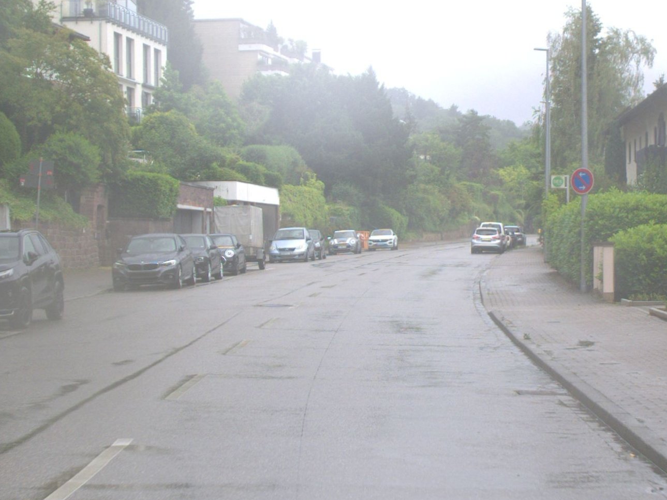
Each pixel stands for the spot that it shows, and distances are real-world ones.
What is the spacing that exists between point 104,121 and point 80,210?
662 centimetres

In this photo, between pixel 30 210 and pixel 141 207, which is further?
pixel 141 207

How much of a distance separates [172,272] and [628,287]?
1434cm

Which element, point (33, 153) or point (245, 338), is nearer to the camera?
point (245, 338)

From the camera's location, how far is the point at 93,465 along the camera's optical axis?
12.0m

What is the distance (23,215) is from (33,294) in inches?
847

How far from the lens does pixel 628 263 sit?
1456 inches

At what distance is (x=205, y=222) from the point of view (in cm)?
7729

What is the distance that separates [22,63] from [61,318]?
31502 mm

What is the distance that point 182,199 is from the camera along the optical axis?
220 ft

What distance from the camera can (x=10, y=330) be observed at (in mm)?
28398

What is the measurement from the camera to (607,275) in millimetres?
39987

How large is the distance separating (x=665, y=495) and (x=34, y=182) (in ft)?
148

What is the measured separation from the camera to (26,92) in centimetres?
6207

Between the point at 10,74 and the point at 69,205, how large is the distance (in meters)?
11.6

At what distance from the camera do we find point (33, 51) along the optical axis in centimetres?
6386

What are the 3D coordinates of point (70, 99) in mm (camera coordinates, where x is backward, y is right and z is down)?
(-63056, -9344, -5335)

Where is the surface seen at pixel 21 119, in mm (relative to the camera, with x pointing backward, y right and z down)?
(-56536, -9926, -4120)

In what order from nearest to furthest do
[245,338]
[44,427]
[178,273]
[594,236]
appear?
[44,427] → [245,338] → [594,236] → [178,273]

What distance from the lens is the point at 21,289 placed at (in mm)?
28682

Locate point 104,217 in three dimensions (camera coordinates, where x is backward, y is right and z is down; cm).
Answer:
(-6086, -785, -111)

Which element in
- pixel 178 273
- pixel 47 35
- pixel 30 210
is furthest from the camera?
pixel 47 35

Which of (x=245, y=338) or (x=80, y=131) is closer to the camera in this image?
(x=245, y=338)
